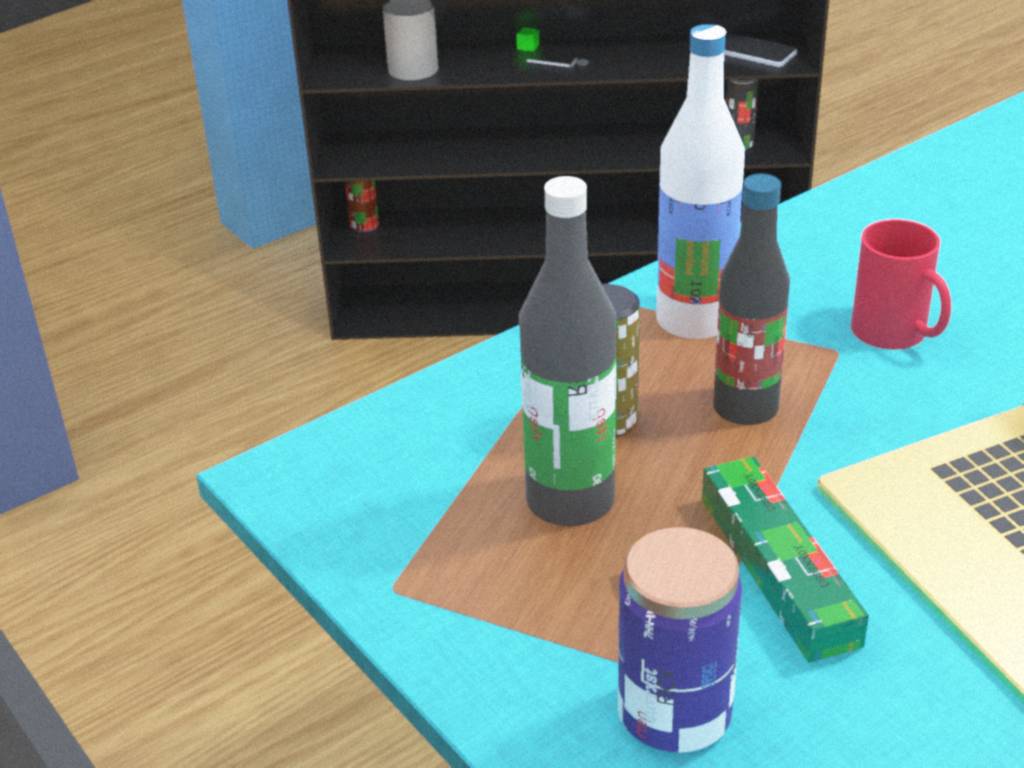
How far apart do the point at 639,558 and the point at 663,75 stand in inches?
64.39

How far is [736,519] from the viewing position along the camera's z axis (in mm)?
1210

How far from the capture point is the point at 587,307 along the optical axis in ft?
3.759

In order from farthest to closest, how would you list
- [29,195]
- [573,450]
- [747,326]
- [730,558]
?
1. [29,195]
2. [747,326]
3. [573,450]
4. [730,558]

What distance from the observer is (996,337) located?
57.31 inches

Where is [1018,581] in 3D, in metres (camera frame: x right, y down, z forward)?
(0.394, 0.154, 1.175)

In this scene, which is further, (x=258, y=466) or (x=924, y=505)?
(x=258, y=466)

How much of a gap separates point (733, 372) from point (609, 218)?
59.10 inches

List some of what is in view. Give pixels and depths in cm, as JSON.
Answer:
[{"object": "box", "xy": [784, 560], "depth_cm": 116.7}, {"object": "jar", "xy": [678, 639], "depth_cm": 99.2}]

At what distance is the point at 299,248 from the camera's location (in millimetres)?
3087

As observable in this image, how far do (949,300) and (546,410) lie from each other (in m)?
0.430

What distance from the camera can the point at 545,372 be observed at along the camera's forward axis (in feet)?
3.840

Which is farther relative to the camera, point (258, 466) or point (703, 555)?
point (258, 466)

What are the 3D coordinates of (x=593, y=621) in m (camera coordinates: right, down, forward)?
(0.063, 0.184, 1.172)

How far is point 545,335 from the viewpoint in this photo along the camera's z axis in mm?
1152

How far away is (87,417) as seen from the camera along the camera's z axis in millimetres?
2657

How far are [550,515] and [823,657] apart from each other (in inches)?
10.10

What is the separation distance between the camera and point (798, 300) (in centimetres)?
151.8
